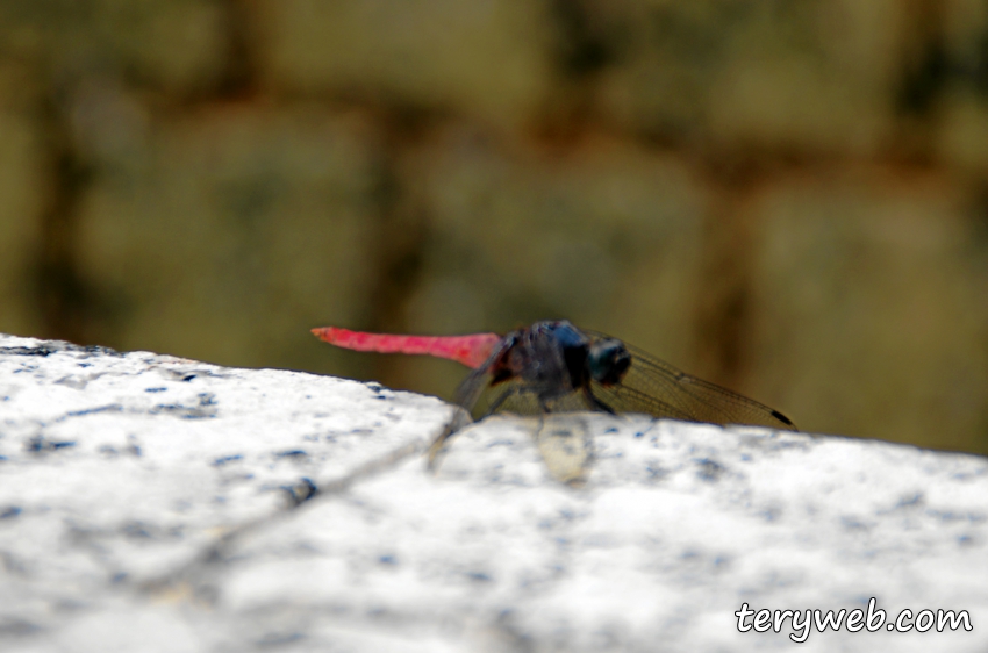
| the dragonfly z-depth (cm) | 14 |
